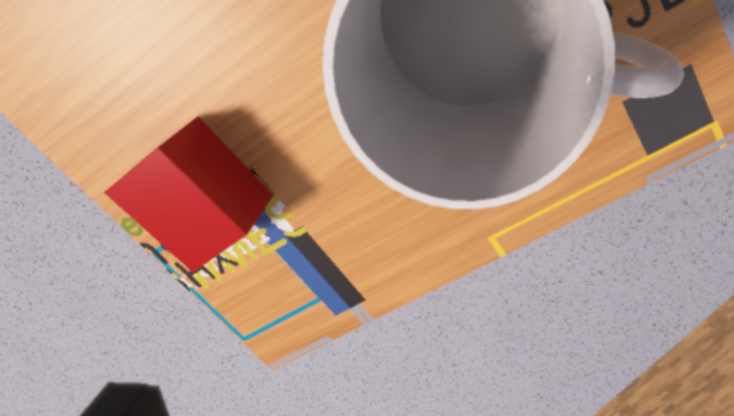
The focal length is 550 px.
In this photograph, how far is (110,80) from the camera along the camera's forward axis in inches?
12.44

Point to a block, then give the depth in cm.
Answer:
[192,195], 28.6 cm

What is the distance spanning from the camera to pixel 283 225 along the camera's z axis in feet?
1.119

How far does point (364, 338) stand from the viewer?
1.230ft

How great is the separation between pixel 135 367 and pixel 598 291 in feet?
1.078

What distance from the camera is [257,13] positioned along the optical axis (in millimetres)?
286

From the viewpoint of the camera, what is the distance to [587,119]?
17.4cm

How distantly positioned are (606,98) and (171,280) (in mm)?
300

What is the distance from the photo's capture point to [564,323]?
344mm

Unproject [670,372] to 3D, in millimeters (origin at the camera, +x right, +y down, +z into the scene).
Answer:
(890, 481, 1497)

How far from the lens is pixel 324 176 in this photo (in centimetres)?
32.2

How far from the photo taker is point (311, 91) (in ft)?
0.984

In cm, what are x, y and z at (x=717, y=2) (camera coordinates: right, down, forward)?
(16.3, -9.6, 24.7)

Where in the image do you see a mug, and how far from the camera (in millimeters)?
(477, 60), 274 millimeters
